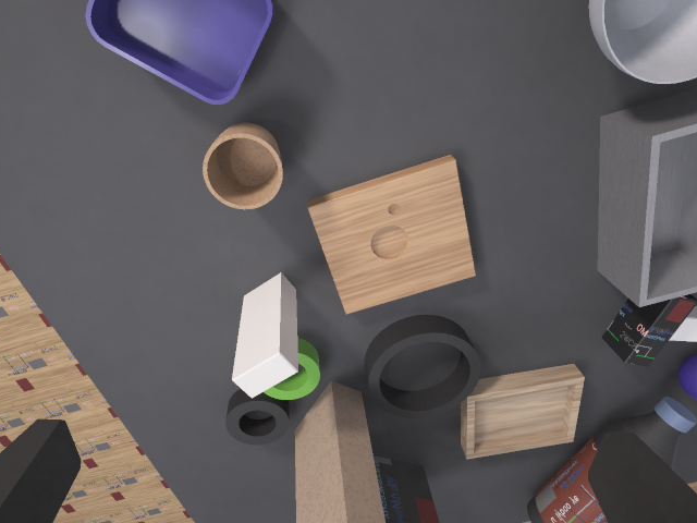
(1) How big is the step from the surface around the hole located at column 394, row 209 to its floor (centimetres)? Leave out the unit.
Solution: 0.3
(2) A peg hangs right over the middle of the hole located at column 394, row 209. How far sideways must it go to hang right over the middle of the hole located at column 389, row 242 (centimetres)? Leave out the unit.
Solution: 2.6
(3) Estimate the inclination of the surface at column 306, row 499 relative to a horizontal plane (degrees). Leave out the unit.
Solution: 90
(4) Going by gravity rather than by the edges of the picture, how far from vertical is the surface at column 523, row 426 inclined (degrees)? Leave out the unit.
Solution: 90
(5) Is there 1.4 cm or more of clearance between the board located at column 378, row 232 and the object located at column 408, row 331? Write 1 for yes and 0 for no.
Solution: 1
